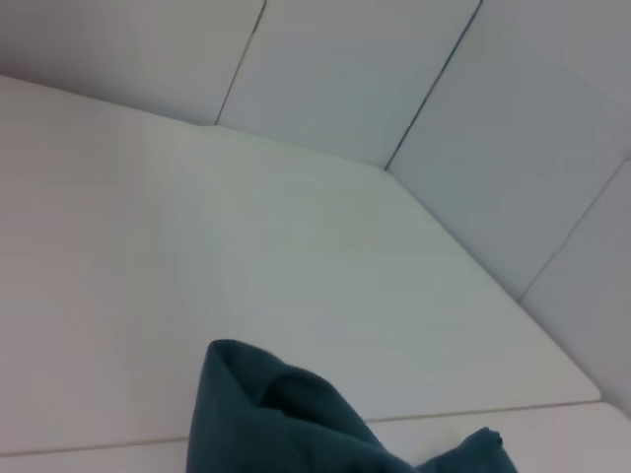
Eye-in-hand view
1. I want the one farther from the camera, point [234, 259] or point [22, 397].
point [234, 259]
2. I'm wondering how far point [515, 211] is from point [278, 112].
16.6 inches
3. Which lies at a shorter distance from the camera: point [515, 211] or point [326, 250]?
point [326, 250]
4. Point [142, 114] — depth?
35.0 inches
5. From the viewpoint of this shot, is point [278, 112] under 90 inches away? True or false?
true
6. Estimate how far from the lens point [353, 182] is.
41.8 inches
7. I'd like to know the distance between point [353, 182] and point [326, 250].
11.6 inches
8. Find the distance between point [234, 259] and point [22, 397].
11.8 inches
